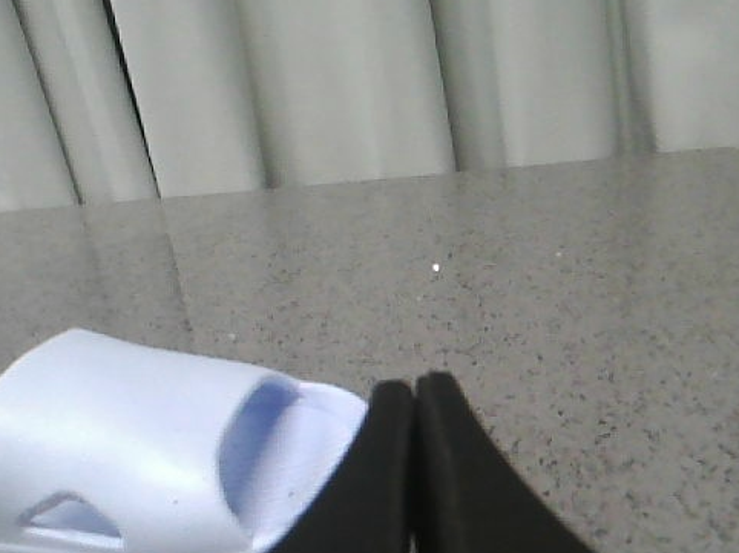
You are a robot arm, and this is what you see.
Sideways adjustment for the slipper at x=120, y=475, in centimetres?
left by 8.7

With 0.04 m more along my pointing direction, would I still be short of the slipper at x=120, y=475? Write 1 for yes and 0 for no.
1

